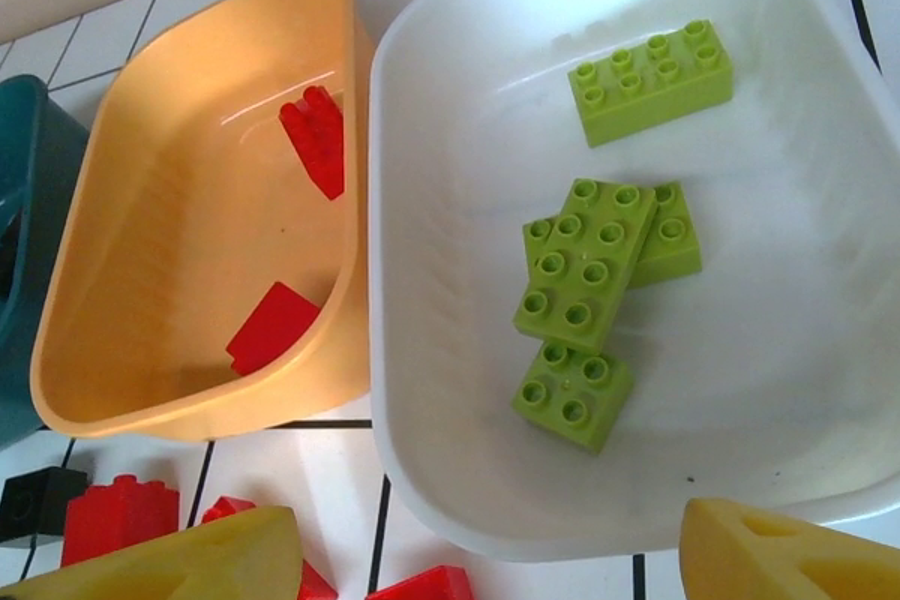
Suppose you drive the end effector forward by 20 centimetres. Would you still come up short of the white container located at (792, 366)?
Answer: No.
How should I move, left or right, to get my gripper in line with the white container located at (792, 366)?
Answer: Right.
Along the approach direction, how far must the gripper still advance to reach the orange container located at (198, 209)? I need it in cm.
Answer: Roughly 27.7 centimetres.
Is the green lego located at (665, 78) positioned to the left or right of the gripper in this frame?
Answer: Right.
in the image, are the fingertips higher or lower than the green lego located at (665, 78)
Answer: Lower.
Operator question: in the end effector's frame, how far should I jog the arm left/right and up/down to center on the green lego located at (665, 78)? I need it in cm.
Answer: Right: 7.7 centimetres / up: 5.2 centimetres.
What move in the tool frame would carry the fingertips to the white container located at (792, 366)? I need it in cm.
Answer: Right: 10.7 centimetres / down: 3.3 centimetres / forward: 10.5 centimetres.
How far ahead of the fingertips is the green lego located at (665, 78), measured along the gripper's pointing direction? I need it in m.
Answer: Roughly 0.195 metres.
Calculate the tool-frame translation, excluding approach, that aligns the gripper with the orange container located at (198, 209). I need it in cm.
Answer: Left: 16.8 centimetres / down: 2.8 centimetres.
